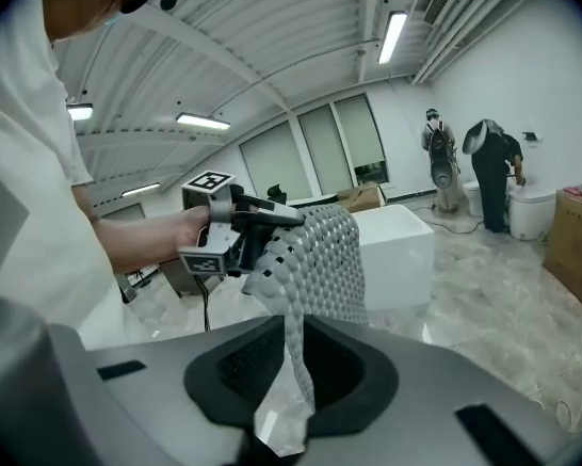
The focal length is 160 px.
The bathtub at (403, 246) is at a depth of 2.7 ft.
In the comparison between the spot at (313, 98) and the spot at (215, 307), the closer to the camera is the spot at (215, 307).
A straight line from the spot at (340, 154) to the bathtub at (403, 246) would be 10.7 ft long.
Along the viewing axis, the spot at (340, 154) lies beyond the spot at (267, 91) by 3.9 ft.
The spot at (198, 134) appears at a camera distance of 10.0 ft.
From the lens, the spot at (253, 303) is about 5.3 ft away.
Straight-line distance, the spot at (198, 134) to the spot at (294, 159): 7.6 ft.
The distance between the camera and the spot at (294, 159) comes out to 12.4 ft.
